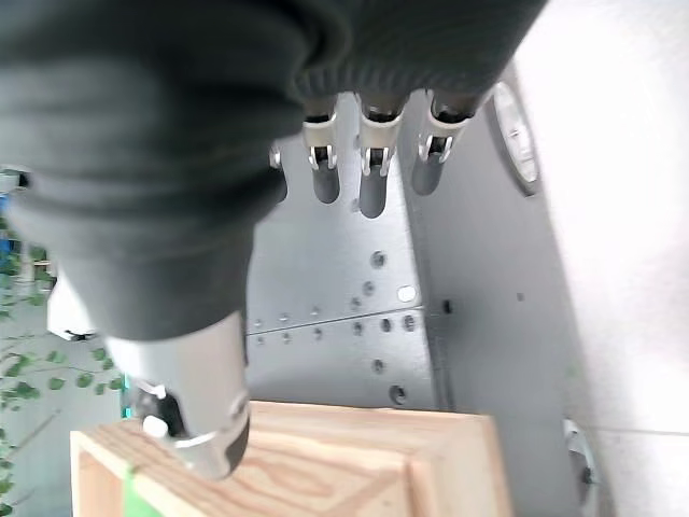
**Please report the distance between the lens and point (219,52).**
0.044 meters

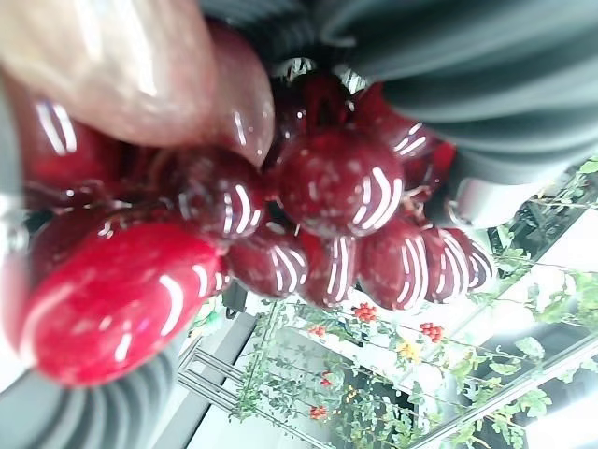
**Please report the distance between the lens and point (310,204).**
0.074 meters

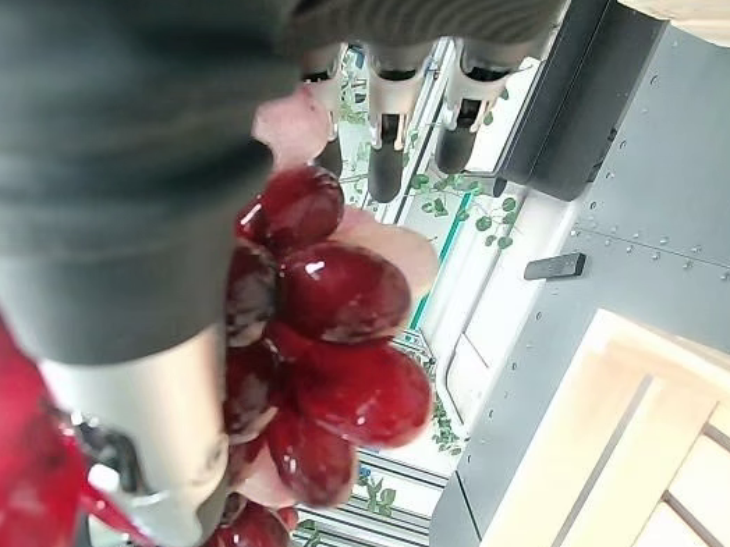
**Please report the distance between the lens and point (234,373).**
0.102 meters

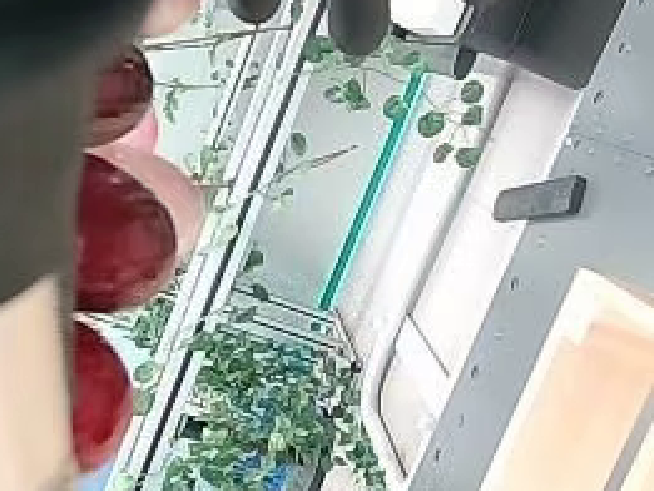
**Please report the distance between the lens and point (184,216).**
0.119 meters

